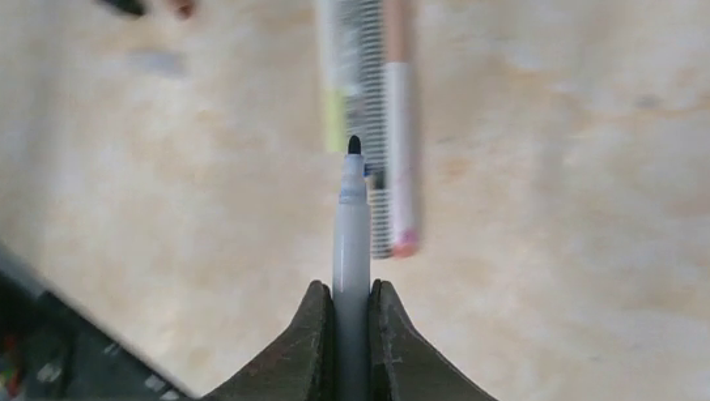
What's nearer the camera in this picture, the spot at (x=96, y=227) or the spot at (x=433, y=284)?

the spot at (x=433, y=284)

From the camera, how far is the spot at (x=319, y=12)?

0.290 m

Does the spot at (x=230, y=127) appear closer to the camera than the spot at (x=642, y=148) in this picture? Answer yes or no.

no

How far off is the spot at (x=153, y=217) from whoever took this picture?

0.371 m

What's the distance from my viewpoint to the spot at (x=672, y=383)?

0.226 m

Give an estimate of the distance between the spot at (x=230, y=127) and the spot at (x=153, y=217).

0.090 m

